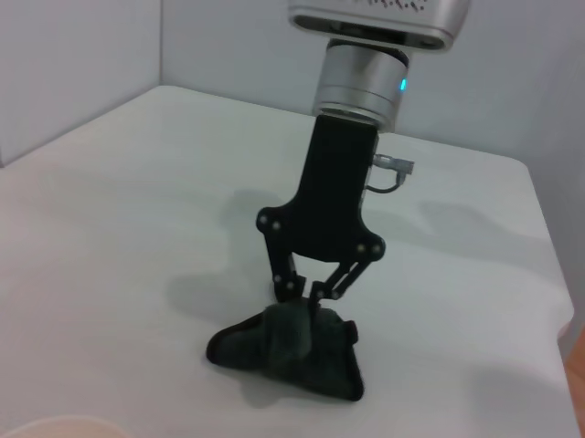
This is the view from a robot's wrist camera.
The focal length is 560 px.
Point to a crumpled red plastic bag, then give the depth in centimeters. Not in view
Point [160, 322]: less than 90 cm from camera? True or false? True
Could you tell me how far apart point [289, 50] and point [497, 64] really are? 30.3 cm
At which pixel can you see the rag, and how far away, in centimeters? [288, 351], 34.6 cm
